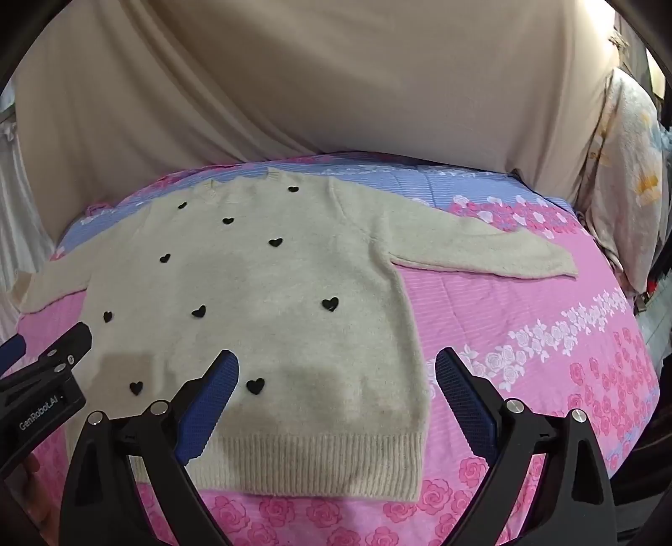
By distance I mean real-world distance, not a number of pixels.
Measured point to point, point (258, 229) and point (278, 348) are 16.9 centimeters apart.
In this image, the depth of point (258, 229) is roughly 32.0 centimeters.
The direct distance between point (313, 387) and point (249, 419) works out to 6.3 centimeters.
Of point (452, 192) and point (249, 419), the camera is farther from point (452, 192).
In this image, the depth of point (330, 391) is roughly 20.7 centimeters.
